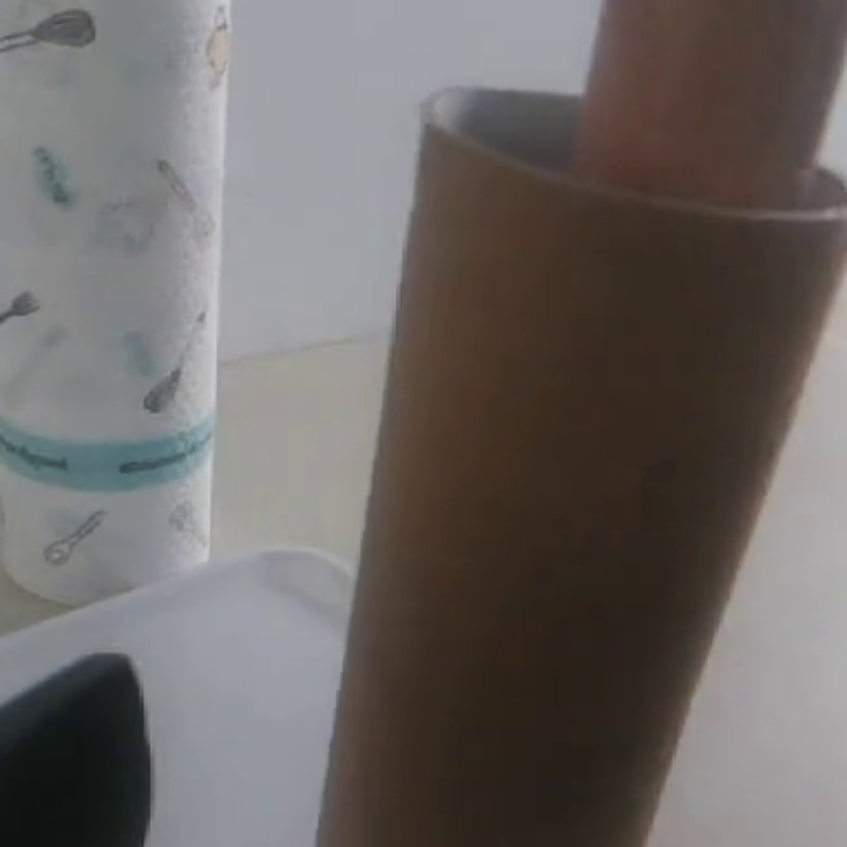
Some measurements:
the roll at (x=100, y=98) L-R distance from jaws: 0.153 m to the left
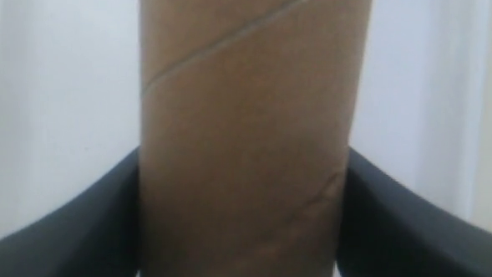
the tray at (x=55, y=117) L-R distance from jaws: 0.077 m to the left
